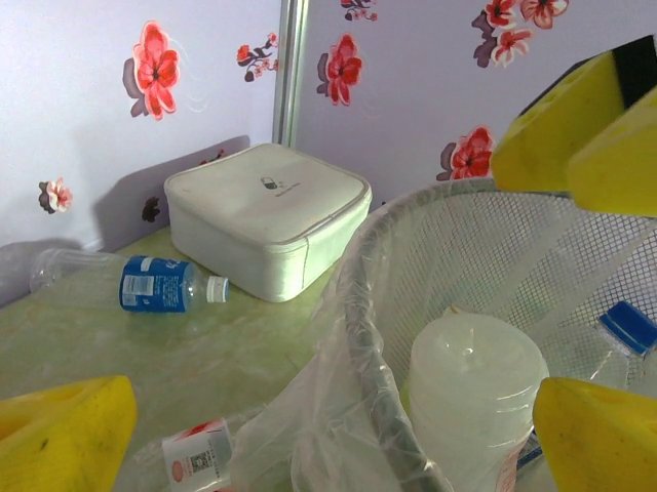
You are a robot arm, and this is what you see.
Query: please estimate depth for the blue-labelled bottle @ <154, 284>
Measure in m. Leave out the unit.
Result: 0.446
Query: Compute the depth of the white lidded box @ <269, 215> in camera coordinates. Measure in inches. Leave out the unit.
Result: 20.5
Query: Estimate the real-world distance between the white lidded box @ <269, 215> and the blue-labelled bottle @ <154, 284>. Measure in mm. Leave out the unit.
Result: 162
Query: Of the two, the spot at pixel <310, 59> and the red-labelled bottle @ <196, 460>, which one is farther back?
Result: spot at pixel <310, 59>
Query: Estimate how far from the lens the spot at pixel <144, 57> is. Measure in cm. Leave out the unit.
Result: 51.0
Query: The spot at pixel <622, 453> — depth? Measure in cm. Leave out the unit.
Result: 6.7
